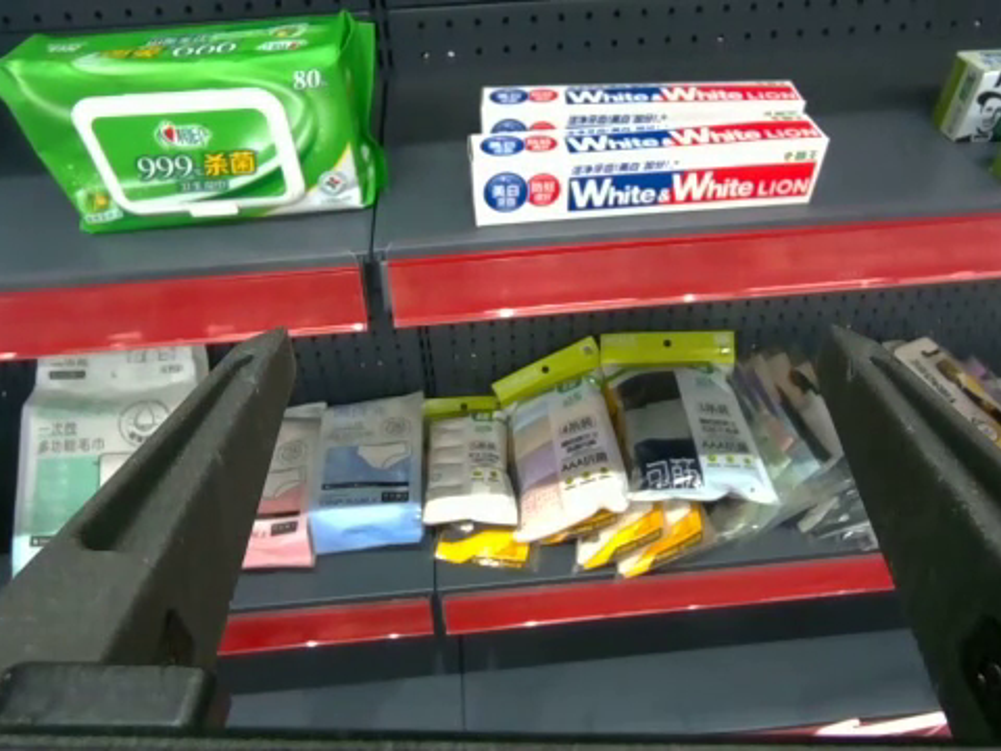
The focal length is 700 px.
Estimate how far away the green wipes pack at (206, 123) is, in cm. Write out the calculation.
Physical span: about 19.0 cm
Endpoints: (28, 137), (367, 112)
Apparent span = sqrt((367 - 28)^2 + (137 - 112)^2) = 340 px
Distance = focal length * physical span / apparent span = 700 * 19.0 / 340 = 39.1 cm
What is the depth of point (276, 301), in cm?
40.7
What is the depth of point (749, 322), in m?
0.859
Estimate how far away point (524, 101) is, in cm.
46.0
